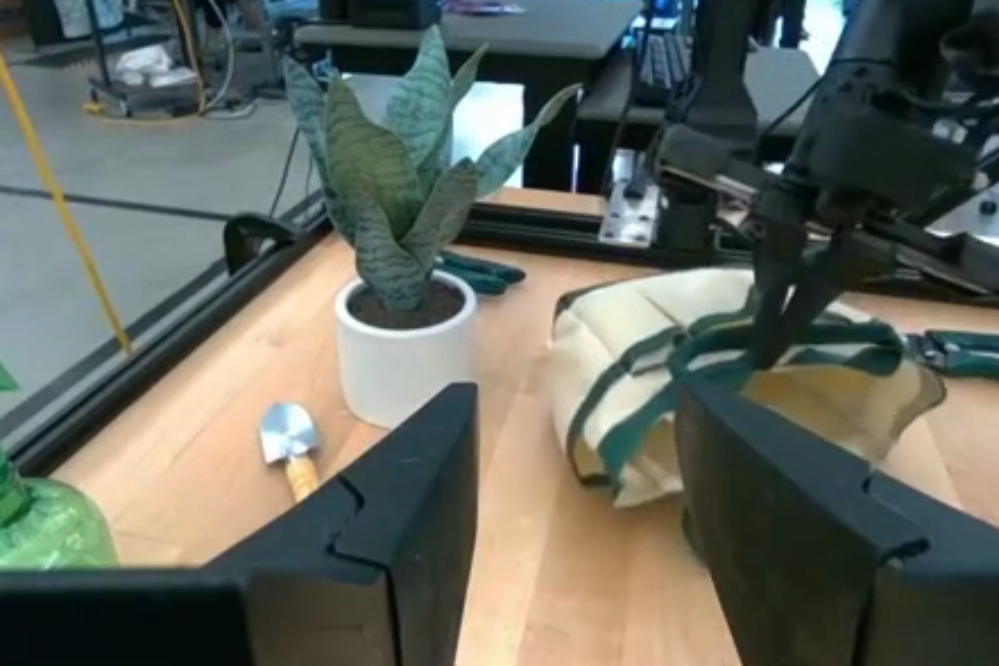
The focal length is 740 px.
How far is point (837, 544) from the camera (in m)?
0.064
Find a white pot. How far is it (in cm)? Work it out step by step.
Position in the image: (399, 368)
Edge pixels: (338, 353), (473, 347)
Apparent size = √((473 - 338)² + (353 - 347)²) = 135 px
Physical size ≈ 8.9 cm
Distance from the camera = focal length × physical size / apparent size = 740 × 8.9 / 135 = 48.8 cm
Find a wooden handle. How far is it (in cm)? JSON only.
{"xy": [300, 465], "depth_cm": 43.3}
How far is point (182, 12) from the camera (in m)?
4.157
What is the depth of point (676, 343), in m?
0.391
